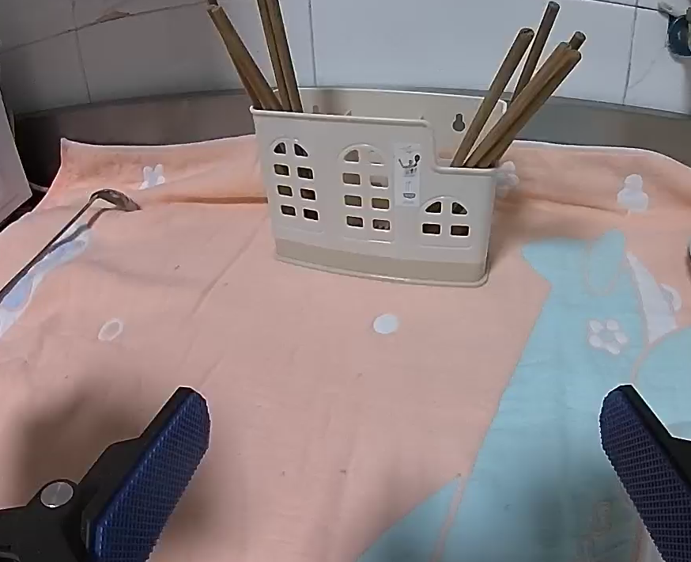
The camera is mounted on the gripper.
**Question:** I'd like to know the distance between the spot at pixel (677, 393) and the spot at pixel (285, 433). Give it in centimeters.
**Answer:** 27.1 centimetres or so.

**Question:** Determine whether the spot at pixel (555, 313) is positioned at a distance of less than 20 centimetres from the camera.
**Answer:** No

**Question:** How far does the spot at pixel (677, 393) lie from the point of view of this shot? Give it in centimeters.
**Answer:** 27.8 centimetres from the camera.

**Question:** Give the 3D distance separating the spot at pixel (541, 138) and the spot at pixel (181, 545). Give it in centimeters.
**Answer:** Straight line: 45.9 centimetres.

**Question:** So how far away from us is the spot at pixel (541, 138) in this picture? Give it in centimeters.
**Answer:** 44.2 centimetres.

